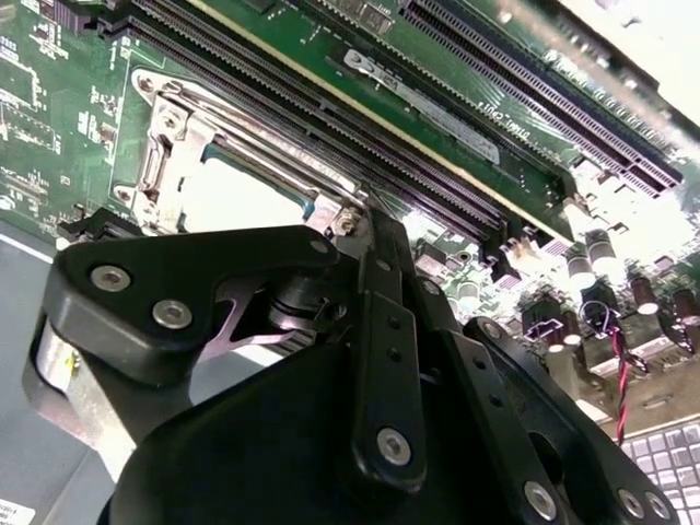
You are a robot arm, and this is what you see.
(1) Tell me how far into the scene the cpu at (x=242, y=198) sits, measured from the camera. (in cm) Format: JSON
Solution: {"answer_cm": 15.7}
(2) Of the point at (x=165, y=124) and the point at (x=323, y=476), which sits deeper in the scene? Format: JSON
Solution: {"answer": "point at (x=165, y=124)"}
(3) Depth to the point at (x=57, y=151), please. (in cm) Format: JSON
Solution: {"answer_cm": 17.0}
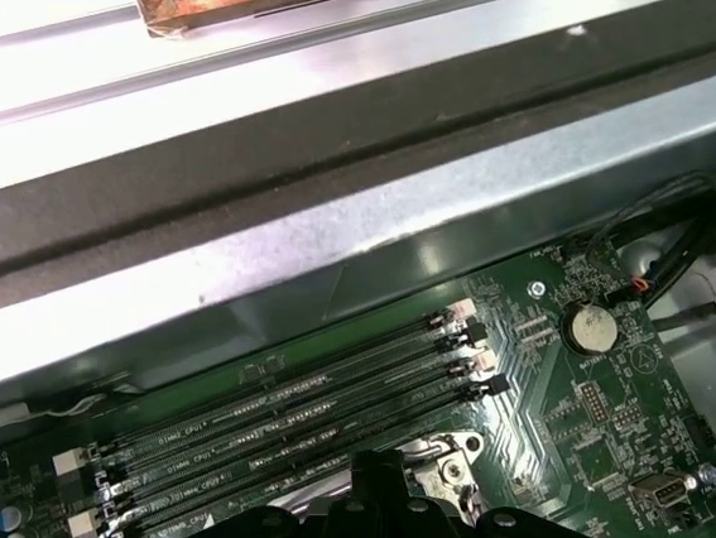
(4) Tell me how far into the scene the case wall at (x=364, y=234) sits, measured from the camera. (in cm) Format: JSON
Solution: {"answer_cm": 5.3}
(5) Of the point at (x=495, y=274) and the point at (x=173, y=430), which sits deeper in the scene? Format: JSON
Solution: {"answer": "point at (x=495, y=274)"}
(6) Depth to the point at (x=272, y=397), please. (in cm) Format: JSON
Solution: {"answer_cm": 18.9}
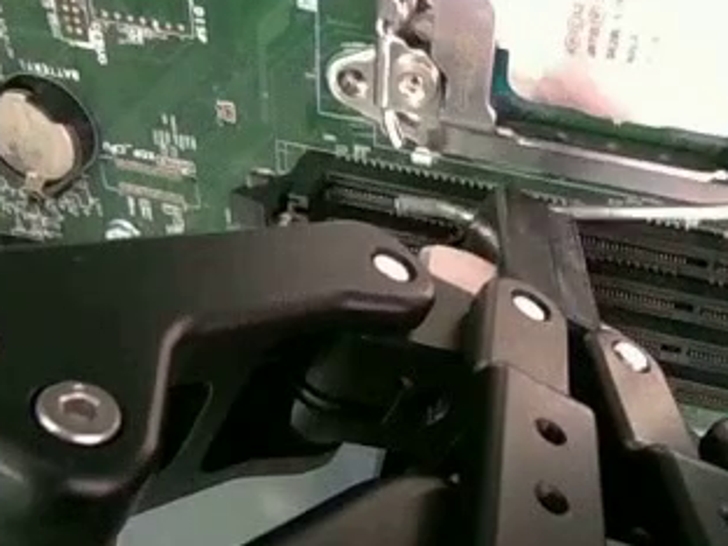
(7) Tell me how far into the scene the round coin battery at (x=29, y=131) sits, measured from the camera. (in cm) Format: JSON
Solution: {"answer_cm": 18.8}
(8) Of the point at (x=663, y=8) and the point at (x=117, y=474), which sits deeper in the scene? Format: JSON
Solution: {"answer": "point at (x=663, y=8)"}
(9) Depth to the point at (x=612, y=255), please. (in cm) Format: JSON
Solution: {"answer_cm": 16.4}
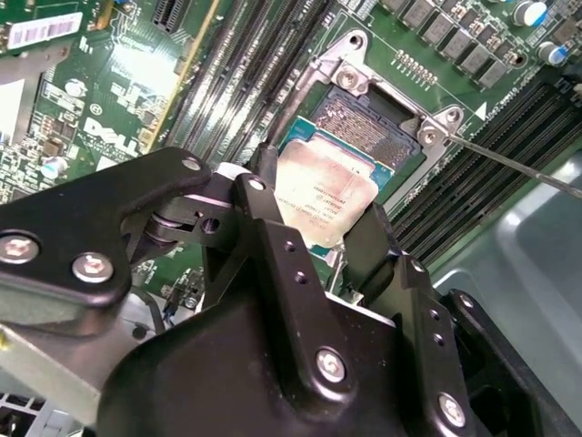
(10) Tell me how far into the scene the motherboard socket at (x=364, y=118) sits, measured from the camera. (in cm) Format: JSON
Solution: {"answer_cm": 16.1}
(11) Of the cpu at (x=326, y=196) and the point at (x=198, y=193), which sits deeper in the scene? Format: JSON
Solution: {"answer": "cpu at (x=326, y=196)"}
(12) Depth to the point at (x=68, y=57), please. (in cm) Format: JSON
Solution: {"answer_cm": 15.2}
